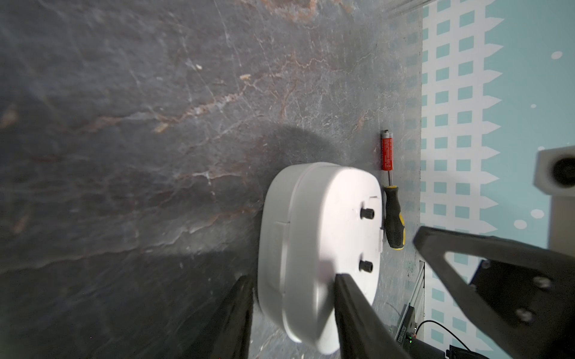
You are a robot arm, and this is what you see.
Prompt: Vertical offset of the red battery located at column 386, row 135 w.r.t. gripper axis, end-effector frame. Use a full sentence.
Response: The gripper's vertical error to the red battery located at column 386, row 135, expressed in its own frame, is 10 millimeters up.

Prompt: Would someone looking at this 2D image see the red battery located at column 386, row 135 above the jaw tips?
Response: Yes.

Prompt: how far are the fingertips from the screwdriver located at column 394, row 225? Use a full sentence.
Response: The screwdriver located at column 394, row 225 is located 234 millimeters from the end effector's fingertips.

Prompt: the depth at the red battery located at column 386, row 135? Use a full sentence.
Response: In camera coordinates, the red battery located at column 386, row 135 has a depth of 270 millimeters.

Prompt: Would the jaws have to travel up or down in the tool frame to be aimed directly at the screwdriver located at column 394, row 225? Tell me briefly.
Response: Move the gripper down.

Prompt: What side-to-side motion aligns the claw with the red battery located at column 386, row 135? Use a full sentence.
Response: Seen from the wrist camera, the red battery located at column 386, row 135 is offset from the fingertips by 129 millimeters right.

